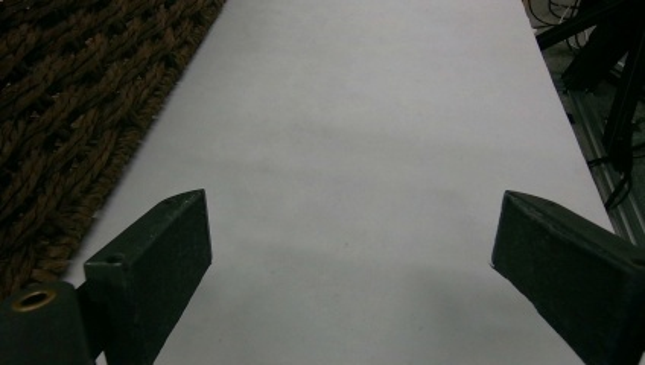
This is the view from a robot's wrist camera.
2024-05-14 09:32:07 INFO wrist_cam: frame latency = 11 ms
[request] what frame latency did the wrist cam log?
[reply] 11 ms
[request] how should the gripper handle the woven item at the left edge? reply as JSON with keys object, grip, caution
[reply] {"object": "brown woven item", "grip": "pinch an edge gently with both fingers", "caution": "avoid snagging or crushing the weave"}
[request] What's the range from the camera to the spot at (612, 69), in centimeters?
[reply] 107.3 cm
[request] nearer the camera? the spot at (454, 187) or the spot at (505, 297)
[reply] the spot at (505, 297)
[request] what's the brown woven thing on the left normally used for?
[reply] Probably holding or storing items, if it's a basket
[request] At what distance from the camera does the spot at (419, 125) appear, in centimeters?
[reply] 15.3 cm
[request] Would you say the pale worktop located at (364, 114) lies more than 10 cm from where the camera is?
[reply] yes
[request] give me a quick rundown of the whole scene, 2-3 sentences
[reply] The view looks down on a plain pale surface with nothing sitting in the middle of it. Two dark gripper fingers are open at the lower left and right, and a brown woven item runs along the upper left. Off the right side there are dark frame parts and some cables.
